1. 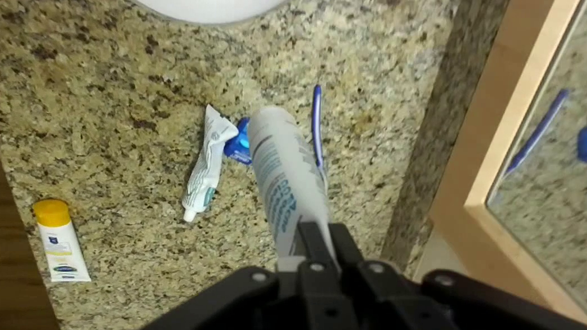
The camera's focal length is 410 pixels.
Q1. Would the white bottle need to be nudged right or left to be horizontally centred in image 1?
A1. right

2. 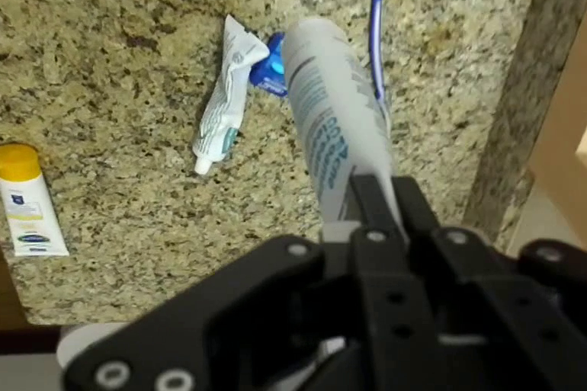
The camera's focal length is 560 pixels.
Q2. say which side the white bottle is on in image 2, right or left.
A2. left

